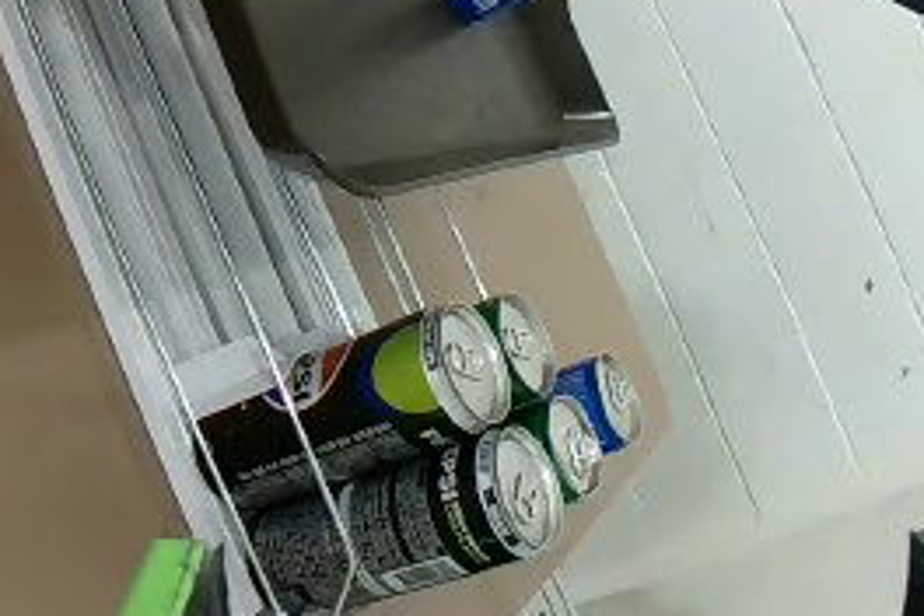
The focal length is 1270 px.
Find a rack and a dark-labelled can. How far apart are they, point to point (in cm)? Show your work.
Rack: at (215, 253), depth ≈ 63.9 cm
Dark-labelled can: at (407, 390), depth ≈ 49.4 cm
Offset in the image plane ≈ 10.4 cm
Depth offset = 63.9 - 49.4 = 14.5 cm
Distance = √(offset in the image plane² + depth offset²) = √(10.4² + 14.5²) = 17.8 cm
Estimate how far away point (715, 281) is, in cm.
196.8
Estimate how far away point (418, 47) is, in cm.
59.1
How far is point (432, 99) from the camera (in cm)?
58.0
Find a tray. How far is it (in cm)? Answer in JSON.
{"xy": [362, 78], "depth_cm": 53.7}
